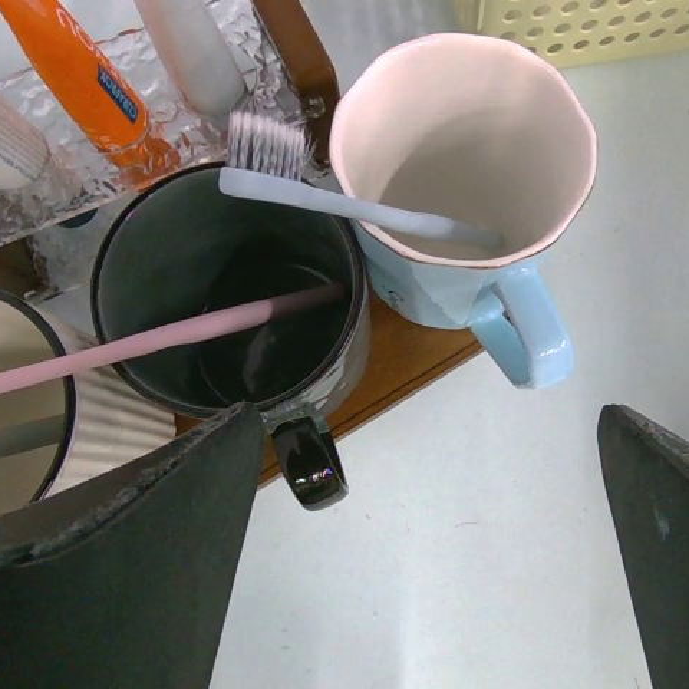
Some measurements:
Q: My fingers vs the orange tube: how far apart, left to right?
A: Looks like 13.2 centimeters left.
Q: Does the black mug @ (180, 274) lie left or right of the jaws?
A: Left, I think.
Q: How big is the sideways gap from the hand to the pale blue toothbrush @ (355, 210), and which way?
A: For the pale blue toothbrush @ (355, 210): 2.0 centimeters left.
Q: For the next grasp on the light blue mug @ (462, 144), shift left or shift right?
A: I'd say right.
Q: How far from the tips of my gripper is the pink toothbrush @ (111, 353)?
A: 11.1 centimeters.
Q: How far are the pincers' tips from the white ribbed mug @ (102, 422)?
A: 12.2 centimeters.
